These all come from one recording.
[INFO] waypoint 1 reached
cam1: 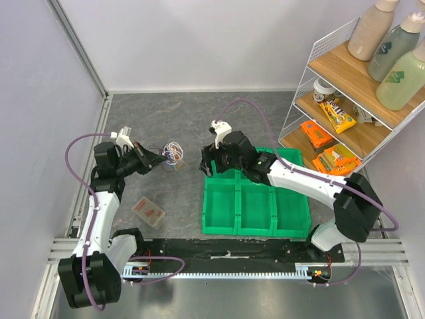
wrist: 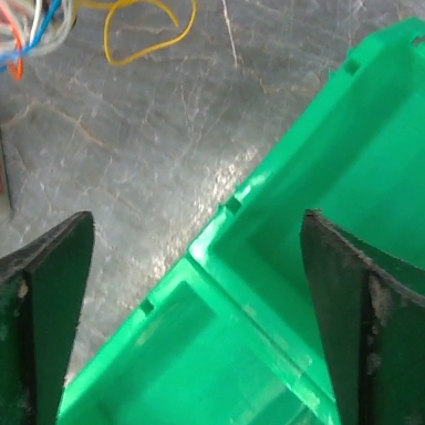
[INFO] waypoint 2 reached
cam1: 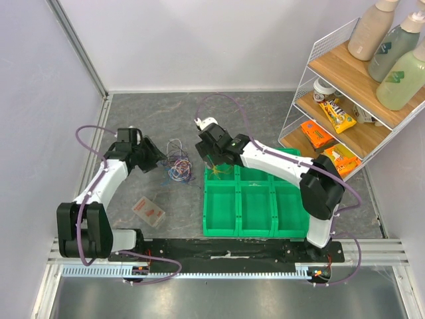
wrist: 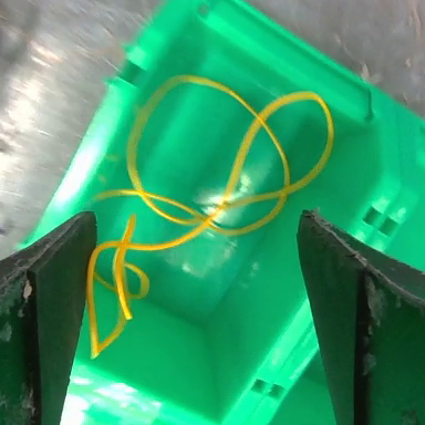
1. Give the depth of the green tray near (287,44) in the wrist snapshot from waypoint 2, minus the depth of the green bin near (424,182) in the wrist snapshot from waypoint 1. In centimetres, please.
-6.1
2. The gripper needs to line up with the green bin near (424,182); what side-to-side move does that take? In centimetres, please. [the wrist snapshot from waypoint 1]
13.8 right
